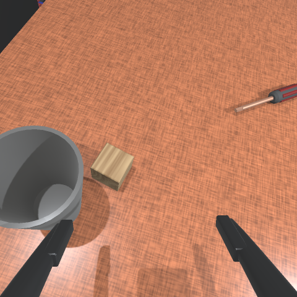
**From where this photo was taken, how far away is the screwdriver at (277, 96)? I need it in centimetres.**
About 32.3 cm from the camera.

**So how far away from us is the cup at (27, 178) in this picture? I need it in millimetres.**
Depth: 200 mm.

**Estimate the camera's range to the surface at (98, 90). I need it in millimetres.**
Approximately 298 mm.

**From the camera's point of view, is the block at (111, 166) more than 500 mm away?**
Nope.

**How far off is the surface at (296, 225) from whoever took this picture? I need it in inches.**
Estimated at 10.4 in.

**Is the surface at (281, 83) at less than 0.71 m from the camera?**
Yep.

